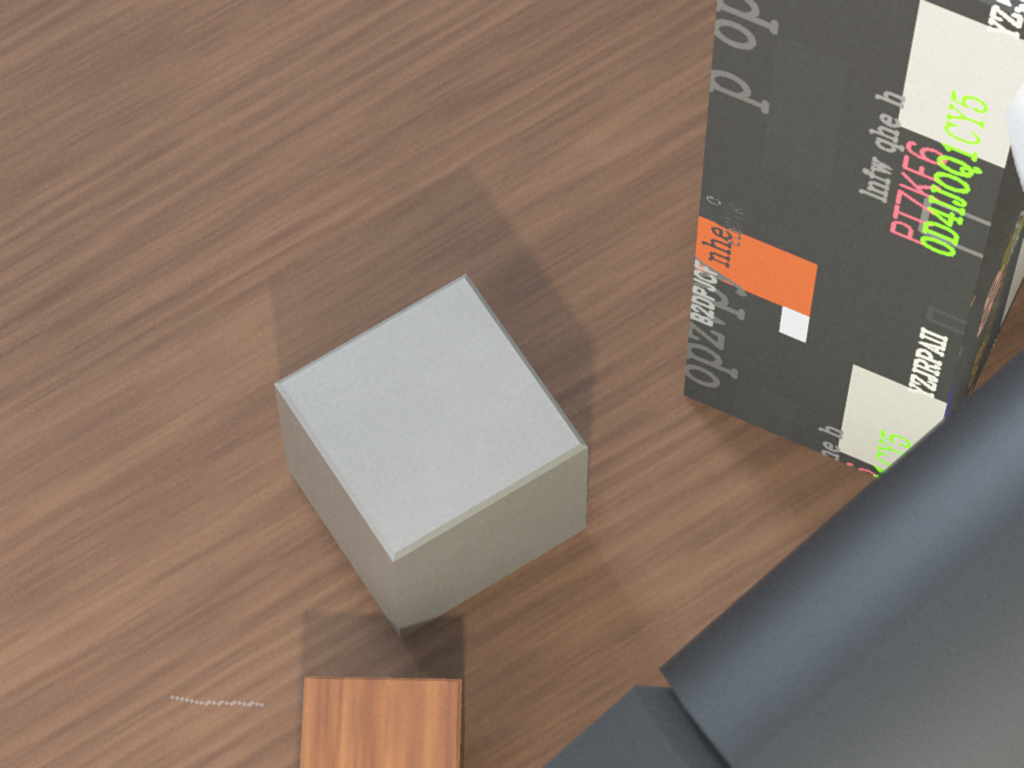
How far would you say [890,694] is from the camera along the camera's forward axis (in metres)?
0.33

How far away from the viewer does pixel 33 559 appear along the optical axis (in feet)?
2.63

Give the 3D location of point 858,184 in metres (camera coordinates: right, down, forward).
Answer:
(0.064, -0.037, 0.697)

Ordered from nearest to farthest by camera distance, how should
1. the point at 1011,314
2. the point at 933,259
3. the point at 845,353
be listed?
the point at 933,259
the point at 845,353
the point at 1011,314

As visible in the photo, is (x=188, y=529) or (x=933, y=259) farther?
(x=188, y=529)

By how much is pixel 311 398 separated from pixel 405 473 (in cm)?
2.6

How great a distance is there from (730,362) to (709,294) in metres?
0.03

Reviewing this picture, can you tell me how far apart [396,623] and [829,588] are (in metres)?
0.46

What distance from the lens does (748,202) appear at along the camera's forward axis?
2.372ft

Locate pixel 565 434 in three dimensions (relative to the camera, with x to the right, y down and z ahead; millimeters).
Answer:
(11, 10, 763)

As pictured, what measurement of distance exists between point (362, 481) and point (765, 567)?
0.10 meters

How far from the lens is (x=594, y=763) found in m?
0.34

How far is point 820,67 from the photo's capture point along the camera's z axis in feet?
2.18

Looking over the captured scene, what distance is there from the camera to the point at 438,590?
2.568ft

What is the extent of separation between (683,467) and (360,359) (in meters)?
0.08

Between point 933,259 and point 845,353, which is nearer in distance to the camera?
point 933,259

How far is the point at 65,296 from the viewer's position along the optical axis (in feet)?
2.72

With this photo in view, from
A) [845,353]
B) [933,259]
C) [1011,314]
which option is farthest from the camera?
[1011,314]

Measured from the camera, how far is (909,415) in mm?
774

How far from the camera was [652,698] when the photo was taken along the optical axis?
34.3 cm

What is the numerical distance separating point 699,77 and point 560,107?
32mm

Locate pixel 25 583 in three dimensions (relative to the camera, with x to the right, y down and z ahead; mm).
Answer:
(-104, 43, 801)
